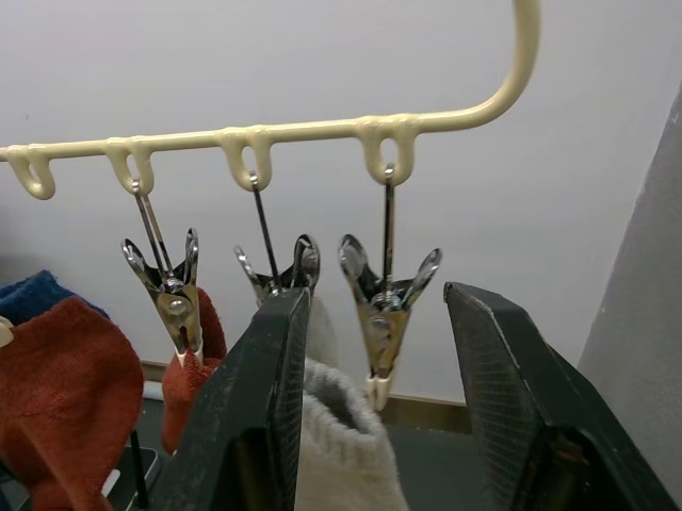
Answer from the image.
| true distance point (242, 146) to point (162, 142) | 3.9 cm |
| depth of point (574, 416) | 6.1 cm |
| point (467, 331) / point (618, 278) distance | 81.1 cm |
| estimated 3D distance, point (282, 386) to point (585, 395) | 4.8 cm |
